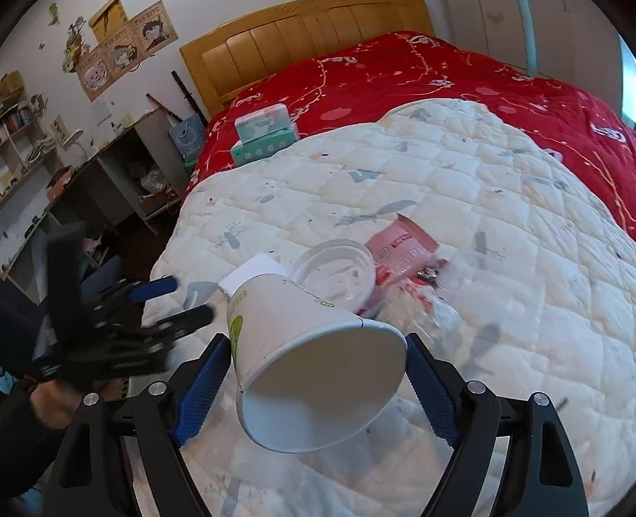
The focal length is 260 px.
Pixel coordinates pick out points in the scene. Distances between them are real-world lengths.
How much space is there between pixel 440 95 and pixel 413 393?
0.806 metres

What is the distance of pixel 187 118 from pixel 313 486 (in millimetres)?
2042

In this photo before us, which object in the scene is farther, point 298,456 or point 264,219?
point 264,219

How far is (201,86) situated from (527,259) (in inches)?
72.66

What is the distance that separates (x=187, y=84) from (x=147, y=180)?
735 mm

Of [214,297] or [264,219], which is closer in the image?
[214,297]

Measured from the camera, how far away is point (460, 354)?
15.8cm

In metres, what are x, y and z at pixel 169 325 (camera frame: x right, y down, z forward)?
(-0.110, 0.048, 0.162)

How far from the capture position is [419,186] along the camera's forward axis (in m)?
0.316

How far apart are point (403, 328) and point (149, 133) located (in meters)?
1.702

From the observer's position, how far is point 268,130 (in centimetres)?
51.2

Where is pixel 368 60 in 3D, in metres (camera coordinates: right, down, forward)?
(0.286, -1.108, 1.093)

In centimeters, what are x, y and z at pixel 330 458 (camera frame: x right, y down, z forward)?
(0.9, 14.0, 14.0)

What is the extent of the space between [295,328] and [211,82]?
5.943 ft

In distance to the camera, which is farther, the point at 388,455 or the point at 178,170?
the point at 178,170

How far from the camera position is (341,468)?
132 mm

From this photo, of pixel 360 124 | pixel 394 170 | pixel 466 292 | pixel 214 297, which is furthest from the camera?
pixel 360 124

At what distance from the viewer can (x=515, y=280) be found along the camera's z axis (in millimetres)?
187

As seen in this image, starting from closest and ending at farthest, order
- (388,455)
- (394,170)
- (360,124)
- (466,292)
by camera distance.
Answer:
(388,455)
(466,292)
(394,170)
(360,124)

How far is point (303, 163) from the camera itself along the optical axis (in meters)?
0.435

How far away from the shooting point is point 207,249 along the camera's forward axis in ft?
1.079

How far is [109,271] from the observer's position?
63.2cm

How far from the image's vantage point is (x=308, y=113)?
69.2cm
